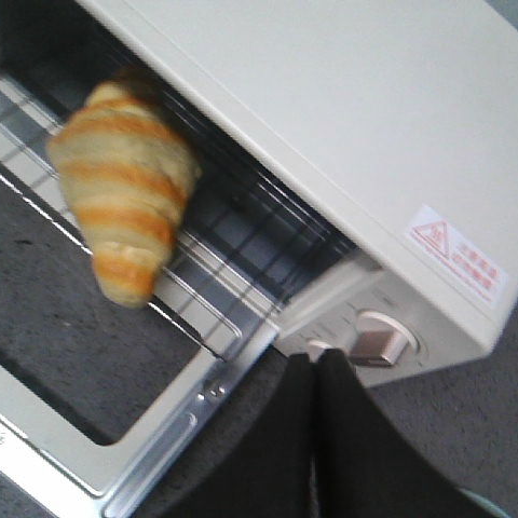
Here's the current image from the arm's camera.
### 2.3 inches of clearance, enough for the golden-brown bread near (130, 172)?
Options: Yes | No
No

